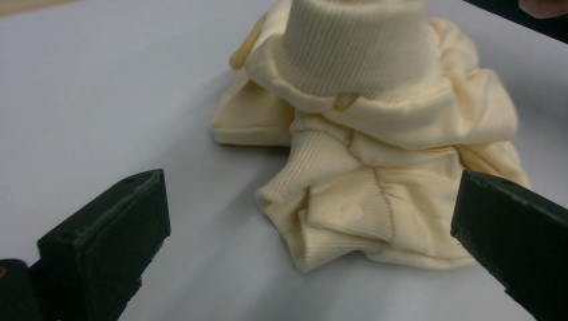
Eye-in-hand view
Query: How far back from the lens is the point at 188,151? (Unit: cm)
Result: 16.0 centimeters
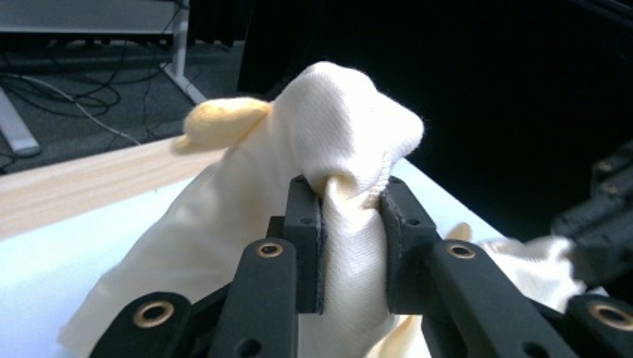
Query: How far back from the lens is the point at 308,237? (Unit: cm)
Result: 8.1 centimeters
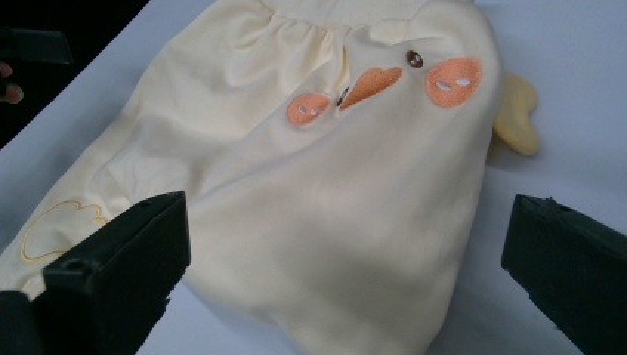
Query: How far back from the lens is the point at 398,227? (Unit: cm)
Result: 12.3 centimeters
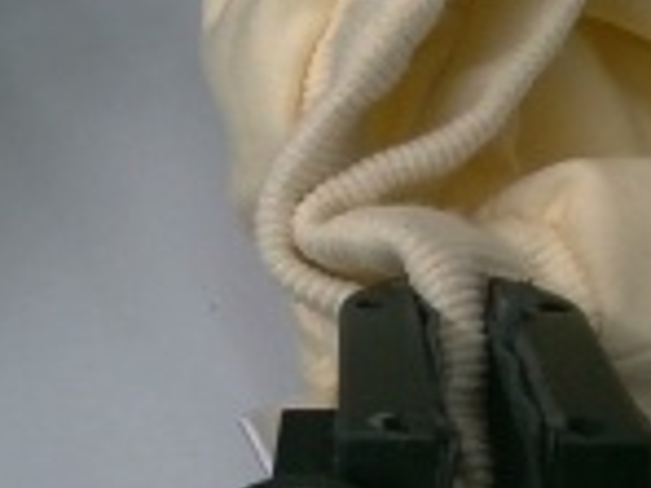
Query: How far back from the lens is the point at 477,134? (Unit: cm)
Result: 12.6 centimeters
